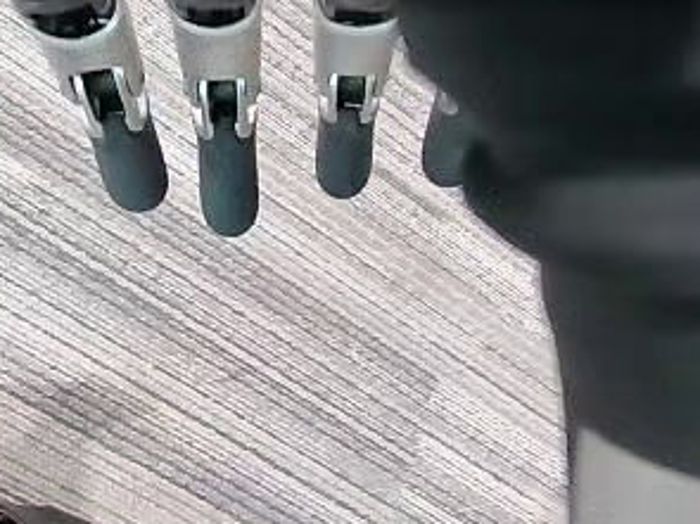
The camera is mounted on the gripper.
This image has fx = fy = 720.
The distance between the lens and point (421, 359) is 52.2 centimetres.
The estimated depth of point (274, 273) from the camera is 48.6 centimetres.
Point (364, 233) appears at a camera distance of 52.9 centimetres.
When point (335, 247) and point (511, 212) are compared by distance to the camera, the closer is point (511, 212).
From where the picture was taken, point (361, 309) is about 51.0 centimetres away.
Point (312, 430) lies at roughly 46.5 centimetres from the camera.
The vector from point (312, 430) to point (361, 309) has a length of 9.5 centimetres.
